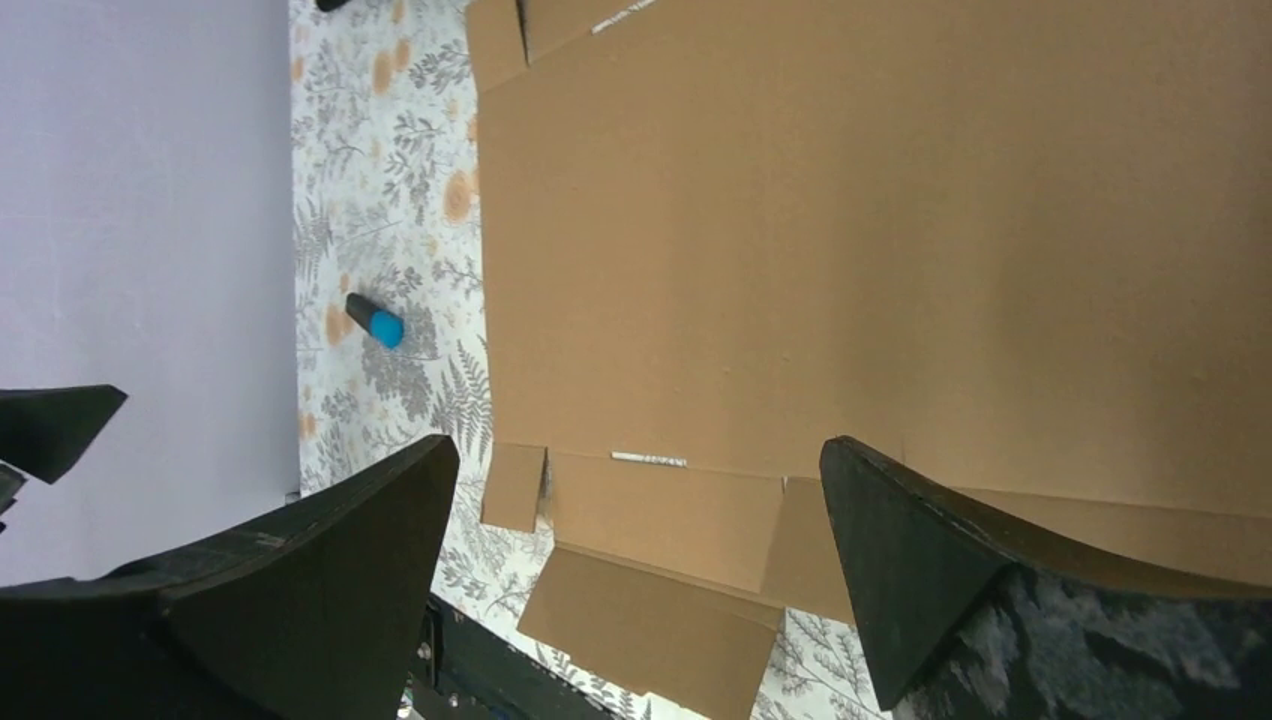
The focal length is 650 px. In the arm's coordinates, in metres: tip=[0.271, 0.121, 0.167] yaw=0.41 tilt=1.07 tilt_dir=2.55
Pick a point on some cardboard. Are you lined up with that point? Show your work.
Cardboard: pixel (876, 221)
Spot straight below the gripper: (920, 398)
Gap right in the image: about -0.019 m
Gap up in the image: about 0.075 m
Image right, in the arm's axes = (cos(yaw), sin(yaw)) = (cos(0.41), sin(0.41)) = (0.917, 0.399)
Image up, in the arm's axes = (-sin(yaw), cos(yaw)) = (-0.399, 0.917)
Move = gap right * image right + gap up * image up = -0.019 * (0.917, 0.399) + 0.075 * (-0.399, 0.917) = (-0.047, 0.061) m
New position = tip + move = (0.271, 0.121) + (-0.047, 0.061) = (0.224, 0.182) m
Length of the move = sqrt((-0.047)^2 + 0.061^2) = 0.077 m
Lined up (within 0.02 m)? 0.077 >= 0.02, so no
